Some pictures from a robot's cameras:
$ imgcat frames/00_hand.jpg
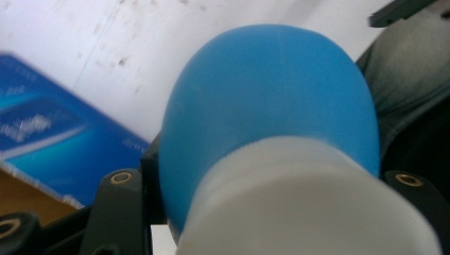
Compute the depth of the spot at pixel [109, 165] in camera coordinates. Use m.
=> 0.268 meters
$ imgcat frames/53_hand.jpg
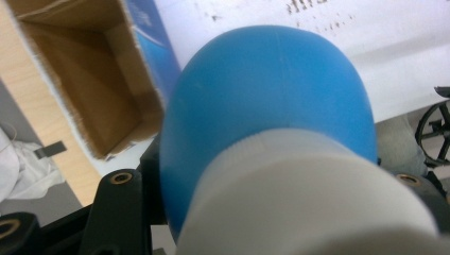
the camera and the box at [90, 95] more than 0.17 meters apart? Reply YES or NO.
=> YES
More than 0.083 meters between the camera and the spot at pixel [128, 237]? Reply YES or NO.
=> NO
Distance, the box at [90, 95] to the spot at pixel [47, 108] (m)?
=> 0.218 meters
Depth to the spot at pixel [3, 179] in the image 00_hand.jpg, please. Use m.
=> 0.272 meters
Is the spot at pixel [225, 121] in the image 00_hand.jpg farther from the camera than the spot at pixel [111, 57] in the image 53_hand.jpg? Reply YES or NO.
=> NO
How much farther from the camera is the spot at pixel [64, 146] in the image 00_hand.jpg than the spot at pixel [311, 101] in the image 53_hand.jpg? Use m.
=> 0.169 meters
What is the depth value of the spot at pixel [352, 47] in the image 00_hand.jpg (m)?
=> 0.306 meters
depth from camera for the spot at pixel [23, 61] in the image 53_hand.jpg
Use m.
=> 0.396 meters
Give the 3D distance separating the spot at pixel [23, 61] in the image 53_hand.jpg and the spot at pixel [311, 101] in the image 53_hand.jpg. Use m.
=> 0.503 meters
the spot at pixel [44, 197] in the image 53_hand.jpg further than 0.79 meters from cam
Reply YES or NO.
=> YES
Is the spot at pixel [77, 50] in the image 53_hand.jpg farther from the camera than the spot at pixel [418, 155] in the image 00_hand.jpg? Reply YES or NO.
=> NO
